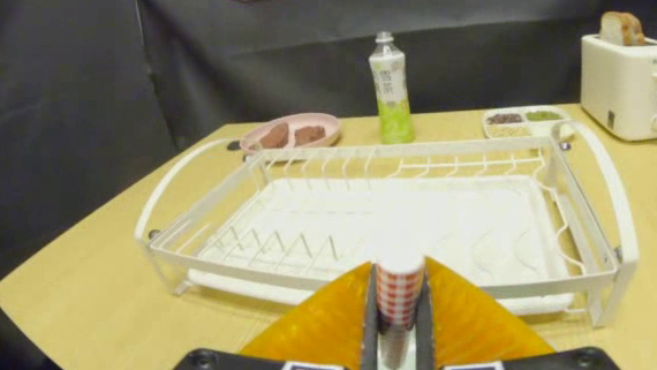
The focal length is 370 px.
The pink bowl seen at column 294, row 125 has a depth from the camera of 0.821 m.
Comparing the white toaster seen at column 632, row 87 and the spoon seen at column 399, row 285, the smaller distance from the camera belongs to the spoon.
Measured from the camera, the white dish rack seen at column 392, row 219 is 0.428 m away.
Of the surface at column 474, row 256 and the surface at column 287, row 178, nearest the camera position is the surface at column 474, row 256.
